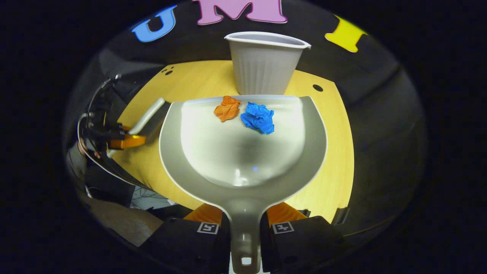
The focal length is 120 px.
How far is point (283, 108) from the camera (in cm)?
17.1
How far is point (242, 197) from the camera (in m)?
0.118
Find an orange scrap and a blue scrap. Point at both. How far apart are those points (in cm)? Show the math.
Orange scrap: pixel (227, 110), depth ≈ 17.0 cm
Blue scrap: pixel (256, 118), depth ≈ 16.3 cm
Difference in the image plane ≈ 4.3 cm
Depth difference = 17.0 - 16.3 = 0.7 cm
Total distance = √(difference in the image plane² + depth difference²) = √(4.3² + 0.7²) = 4.4 cm
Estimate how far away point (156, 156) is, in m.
0.318
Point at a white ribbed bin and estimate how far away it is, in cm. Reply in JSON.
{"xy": [266, 51], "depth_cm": 18.5}
